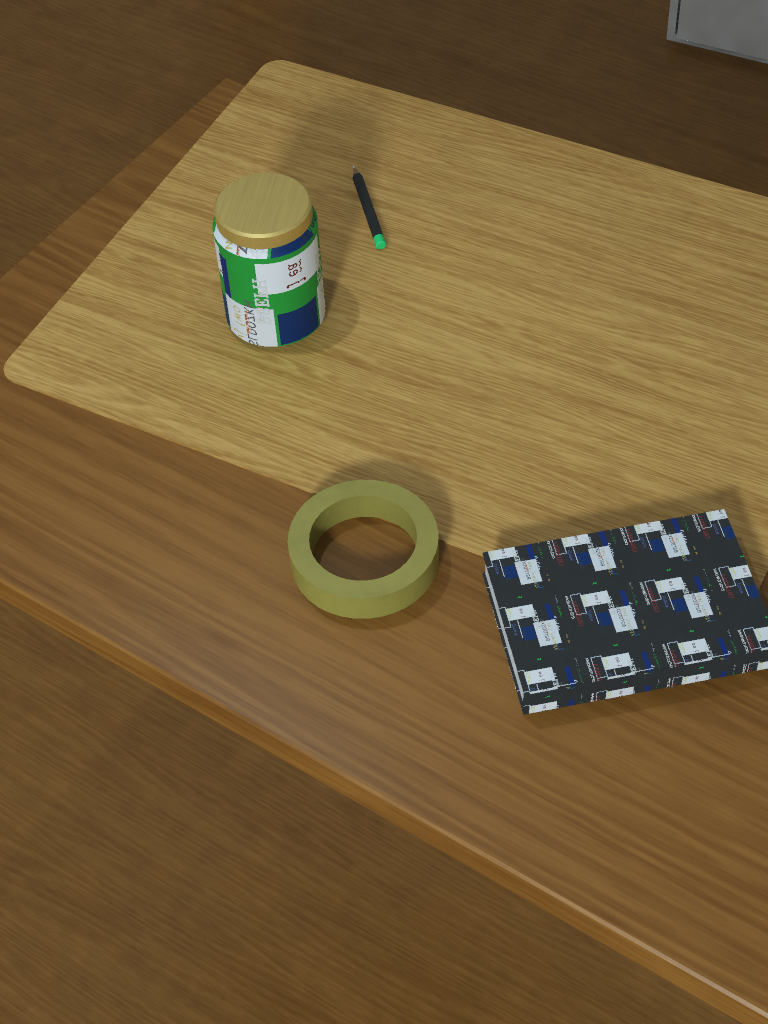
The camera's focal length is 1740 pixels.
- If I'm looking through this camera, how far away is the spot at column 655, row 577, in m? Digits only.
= 1.19
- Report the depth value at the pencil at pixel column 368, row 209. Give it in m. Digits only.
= 1.46
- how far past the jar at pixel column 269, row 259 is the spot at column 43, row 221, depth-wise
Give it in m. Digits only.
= 1.47
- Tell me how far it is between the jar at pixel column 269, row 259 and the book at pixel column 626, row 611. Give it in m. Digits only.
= 0.38
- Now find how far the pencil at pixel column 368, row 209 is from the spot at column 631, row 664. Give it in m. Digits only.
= 0.51
